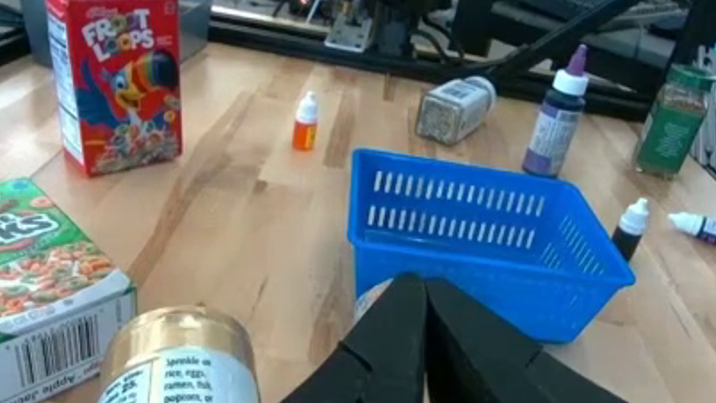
The spot at (606,179) is at a depth of 61 centimetres.
For the spot at (136,47) versus the spot at (328,98), the deeper object is the spot at (328,98).
The distance between the camera and the spot at (364,396) comes out to 6 centimetres.
Between the spot at (269,159) and the spot at (77,123), the nearer to the camera turns out to be the spot at (77,123).
Relative to the camera, the spot at (451,59) sits at a depth of 82 centimetres.
